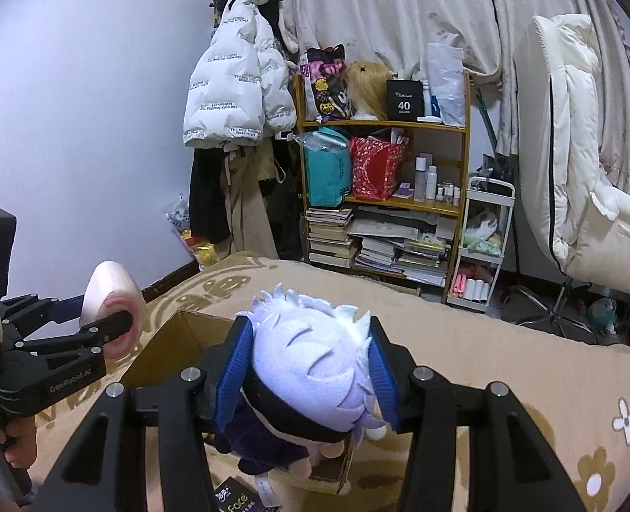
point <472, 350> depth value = 36.4 centimeters
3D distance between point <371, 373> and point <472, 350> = 37.6 centimeters
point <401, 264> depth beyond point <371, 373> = 105.1 centimeters
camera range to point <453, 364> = 34.7 centimeters
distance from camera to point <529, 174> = 60.1 centimeters
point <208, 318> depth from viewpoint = 30.2 centimeters
